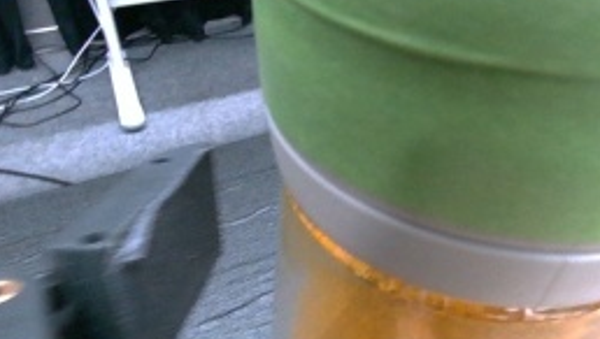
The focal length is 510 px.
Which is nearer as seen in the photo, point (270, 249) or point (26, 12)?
point (270, 249)

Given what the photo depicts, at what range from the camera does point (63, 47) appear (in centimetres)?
209.9

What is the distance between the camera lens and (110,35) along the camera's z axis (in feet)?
5.828

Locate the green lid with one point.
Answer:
(538, 66)

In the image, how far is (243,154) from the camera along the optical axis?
516 mm

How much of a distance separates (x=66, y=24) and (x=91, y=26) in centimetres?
8.4

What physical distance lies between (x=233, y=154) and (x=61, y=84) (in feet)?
5.543

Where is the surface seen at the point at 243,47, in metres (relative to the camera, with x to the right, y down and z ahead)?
(-0.235, -0.525, 2.222)

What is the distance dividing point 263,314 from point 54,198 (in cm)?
21.2

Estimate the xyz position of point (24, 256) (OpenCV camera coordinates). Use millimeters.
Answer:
(-203, 65, 406)

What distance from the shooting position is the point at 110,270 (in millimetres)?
72

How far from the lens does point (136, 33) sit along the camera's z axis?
216.7 centimetres

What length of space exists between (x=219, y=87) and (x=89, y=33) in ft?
1.711

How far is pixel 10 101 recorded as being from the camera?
1.918 metres

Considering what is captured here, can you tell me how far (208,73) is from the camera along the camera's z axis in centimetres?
204.5

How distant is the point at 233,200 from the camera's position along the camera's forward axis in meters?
0.465
